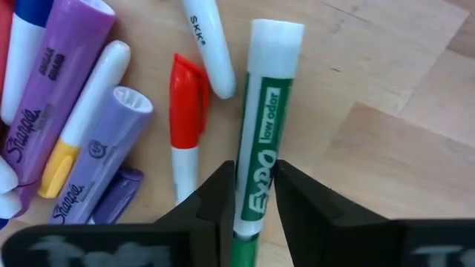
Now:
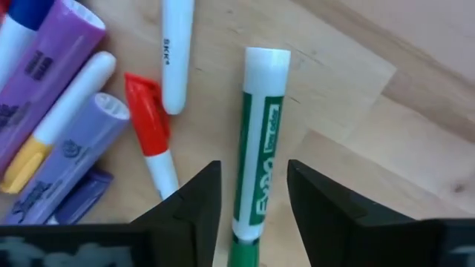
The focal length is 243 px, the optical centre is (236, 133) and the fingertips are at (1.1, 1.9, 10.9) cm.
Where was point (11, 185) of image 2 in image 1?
[48, 189]
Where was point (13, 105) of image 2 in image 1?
[35, 109]
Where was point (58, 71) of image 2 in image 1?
[72, 68]
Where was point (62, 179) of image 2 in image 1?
[94, 181]
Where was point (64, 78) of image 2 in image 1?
[81, 75]
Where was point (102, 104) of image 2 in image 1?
[122, 99]
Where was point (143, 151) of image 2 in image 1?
[175, 145]
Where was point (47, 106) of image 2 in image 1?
[69, 106]
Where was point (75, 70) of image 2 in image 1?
[90, 64]
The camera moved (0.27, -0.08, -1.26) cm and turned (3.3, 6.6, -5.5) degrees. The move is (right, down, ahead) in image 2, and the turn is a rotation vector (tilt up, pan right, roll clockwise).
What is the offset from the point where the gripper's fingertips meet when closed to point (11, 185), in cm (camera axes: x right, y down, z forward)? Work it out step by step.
Same point in image 1: (48, 189)
Lens distortion: small
With the camera's turn undone = (48, 189) rotated by (-3.3, -6.6, 5.5) degrees = (-11, 189)
Parallax in x = -11 - 11 = -22 px
Pixels from centre = -11 - 236 = -247 px
Depth = (focal length * move right - pixels from centre * move ahead) / parallax = (243 * 0.27 - (-247) * (-1.26)) / (-22) = (65.61 - 311.22) / (-22) = -245.61 / (-22) = 11.2 cm
Right of the camera = (x - centre x) * depth / focal length = (11 - 236) * 11.2 / 243 = -10.4 cm
Down from the camera = (y - centre y) * depth / focal length = (185 - 133) * 11.2 / 243 = 2.4 cm
From the fingertips = (right, down, depth) - fingertips = (-10.4, 2.4, 11.2) - (1.1, 1.9, 10.9) = (-11.5, 0.5, 0.3) cm
Would closing now pinch that exact spot? no
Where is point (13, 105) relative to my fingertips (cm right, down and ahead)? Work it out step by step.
Same point in image 1: (35, 109)
Lens distortion: small
With the camera's turn undone = (35, 109) rotated by (-3.3, -6.6, 5.5) degrees = (-13, 99)
Parallax in x = -13 - 13 = -26 px
Pixels from centre = -13 - 236 = -249 px
Depth = (focal length * move right - pixels from centre * move ahead) / parallax = (243 * 0.27 - (-249) * (-1.26)) / (-26) = (65.61 - 313.74) / (-26) = -248.13 / (-26) = 9.5 cm
Right of the camera = (x - centre x) * depth / focal length = (13 - 236) * 9.5 / 243 = -8.7 cm
Down from the camera = (y - centre y) * depth / focal length = (105 - 133) * 9.5 / 243 = -1.1 cm
From the fingertips = (right, down, depth) - fingertips = (-8.7, -1.1, 9.5) - (1.1, 1.9, 10.9) = (-9.8, -3.0, -1.4) cm
Would closing now pinch that exact spot? no
